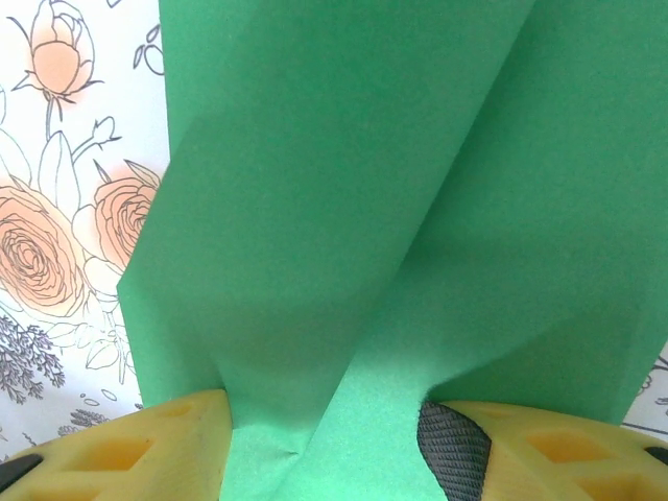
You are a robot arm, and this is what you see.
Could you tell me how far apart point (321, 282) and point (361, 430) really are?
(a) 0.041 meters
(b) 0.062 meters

a

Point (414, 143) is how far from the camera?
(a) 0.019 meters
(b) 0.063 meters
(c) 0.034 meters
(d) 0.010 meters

b

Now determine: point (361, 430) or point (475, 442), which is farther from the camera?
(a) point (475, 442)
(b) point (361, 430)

b

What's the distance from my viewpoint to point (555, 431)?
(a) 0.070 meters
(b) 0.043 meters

a

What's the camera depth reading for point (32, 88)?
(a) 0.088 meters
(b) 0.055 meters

a

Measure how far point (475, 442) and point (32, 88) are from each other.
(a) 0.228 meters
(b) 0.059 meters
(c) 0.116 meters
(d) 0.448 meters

c

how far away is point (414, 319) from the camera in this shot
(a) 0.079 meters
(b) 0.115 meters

a

